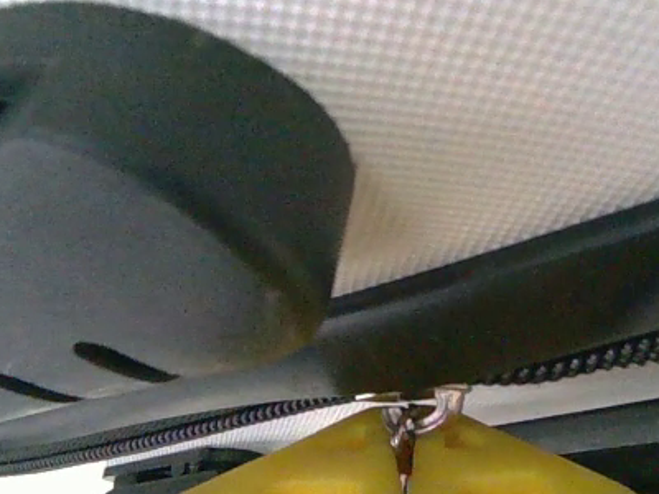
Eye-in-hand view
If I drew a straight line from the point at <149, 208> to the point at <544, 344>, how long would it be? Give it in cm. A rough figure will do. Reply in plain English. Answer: Straight-line distance, the point at <149, 208> to the point at <544, 344>: 5 cm.
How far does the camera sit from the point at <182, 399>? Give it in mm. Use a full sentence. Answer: In camera coordinates, the point at <182, 399> has a depth of 90 mm.
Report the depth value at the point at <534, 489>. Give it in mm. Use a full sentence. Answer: The distance between the lens and the point at <534, 489> is 70 mm.
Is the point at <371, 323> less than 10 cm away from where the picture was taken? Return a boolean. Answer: True
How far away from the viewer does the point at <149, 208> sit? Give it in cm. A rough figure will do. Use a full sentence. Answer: Relative to the camera, the point at <149, 208> sits at a depth of 5 cm.
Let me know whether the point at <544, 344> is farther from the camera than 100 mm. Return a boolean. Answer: False
